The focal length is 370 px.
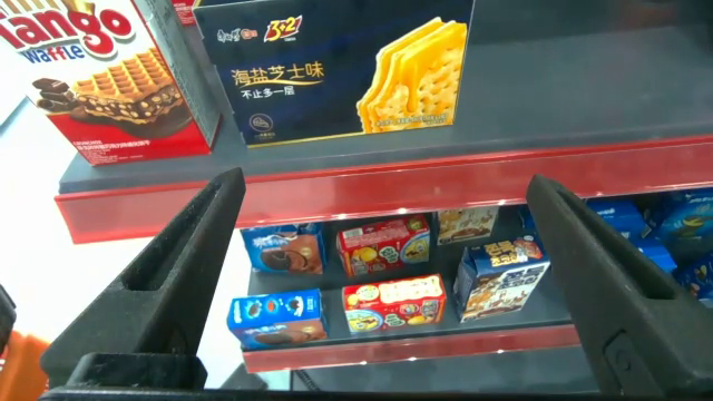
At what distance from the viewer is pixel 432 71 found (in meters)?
0.227

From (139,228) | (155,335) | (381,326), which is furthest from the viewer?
(381,326)

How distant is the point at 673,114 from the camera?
262 mm

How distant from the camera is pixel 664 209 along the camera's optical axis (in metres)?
0.539

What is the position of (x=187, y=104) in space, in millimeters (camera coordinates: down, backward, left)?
(-65, -230, 108)

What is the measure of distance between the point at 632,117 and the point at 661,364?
0.839ft

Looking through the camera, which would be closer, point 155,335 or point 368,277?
point 155,335

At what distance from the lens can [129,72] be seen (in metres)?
0.209

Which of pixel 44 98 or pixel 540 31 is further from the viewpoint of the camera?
pixel 540 31

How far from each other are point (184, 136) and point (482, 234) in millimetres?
503

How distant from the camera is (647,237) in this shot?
567 millimetres

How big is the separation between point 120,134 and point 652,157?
369mm

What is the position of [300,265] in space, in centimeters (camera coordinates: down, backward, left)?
(9.9, -59.8, 9.2)

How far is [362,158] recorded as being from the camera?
0.833ft

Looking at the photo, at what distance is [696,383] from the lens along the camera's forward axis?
6.4 centimetres

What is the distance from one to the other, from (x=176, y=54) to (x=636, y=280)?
0.245 meters

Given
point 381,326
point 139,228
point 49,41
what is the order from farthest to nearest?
point 381,326, point 139,228, point 49,41

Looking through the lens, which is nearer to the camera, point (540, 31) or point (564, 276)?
point (564, 276)

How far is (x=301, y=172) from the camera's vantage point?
0.826 ft

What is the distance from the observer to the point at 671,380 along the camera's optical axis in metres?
0.068

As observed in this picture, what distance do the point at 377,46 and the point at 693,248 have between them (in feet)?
2.166

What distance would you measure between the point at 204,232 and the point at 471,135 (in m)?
0.208

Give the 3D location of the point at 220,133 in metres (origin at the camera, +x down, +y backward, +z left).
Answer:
(-0.055, -0.276, 0.104)
